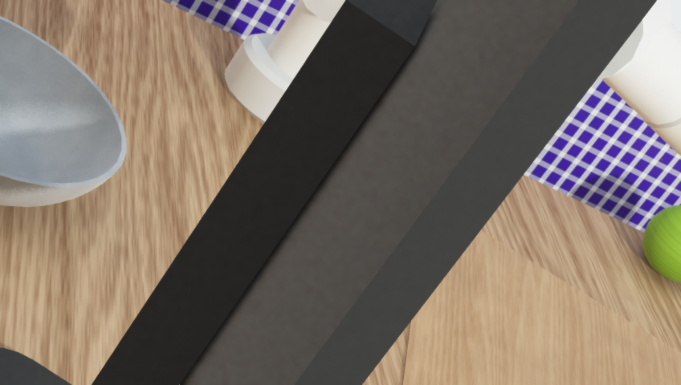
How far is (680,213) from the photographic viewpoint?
120.9 centimetres

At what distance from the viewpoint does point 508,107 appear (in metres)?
0.20

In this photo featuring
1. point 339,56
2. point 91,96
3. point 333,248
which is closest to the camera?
point 333,248

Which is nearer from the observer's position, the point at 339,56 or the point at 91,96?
the point at 339,56

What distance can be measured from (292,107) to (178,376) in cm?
10.8

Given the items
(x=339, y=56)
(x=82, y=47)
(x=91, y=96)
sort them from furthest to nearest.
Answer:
(x=82, y=47)
(x=91, y=96)
(x=339, y=56)

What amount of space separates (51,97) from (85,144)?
0.132 ft

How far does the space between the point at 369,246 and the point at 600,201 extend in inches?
43.91

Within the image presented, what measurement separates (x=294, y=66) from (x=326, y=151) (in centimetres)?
56.5

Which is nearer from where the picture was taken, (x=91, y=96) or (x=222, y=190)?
(x=222, y=190)

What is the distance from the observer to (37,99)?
2.805 ft

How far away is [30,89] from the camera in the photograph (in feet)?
2.81

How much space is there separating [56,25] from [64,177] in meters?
0.20

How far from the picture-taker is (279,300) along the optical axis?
1.164ft

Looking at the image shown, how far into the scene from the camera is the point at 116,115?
0.84m

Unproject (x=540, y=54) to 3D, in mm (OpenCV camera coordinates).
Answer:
(26, -18, 198)

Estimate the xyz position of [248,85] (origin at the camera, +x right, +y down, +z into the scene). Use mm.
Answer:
(-62, -73, 1034)

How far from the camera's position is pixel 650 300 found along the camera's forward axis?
117.7 cm

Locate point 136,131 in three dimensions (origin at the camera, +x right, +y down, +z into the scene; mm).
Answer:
(-125, -37, 933)

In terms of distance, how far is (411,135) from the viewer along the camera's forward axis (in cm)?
29.8

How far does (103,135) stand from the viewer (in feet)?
2.74

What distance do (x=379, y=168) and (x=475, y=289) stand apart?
2.311 feet
